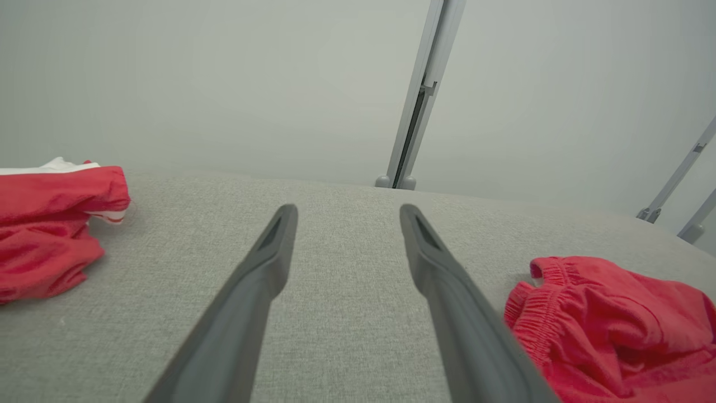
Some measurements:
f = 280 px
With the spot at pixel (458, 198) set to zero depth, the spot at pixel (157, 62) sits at 3.8 inches.
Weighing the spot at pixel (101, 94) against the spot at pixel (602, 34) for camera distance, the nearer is the spot at pixel (101, 94).
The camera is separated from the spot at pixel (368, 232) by 12.1 inches.
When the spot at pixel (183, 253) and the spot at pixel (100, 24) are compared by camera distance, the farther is the spot at pixel (100, 24).
